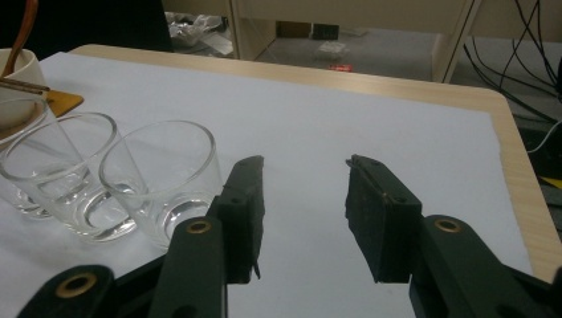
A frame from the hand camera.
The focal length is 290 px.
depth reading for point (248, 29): 183.7 cm
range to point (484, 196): 25.4 cm
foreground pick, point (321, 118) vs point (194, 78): Point (321, 118)
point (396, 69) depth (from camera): 183.9 cm
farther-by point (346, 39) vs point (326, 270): 200.1 cm
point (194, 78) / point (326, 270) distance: 34.6 cm
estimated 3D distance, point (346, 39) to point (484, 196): 220.8 cm
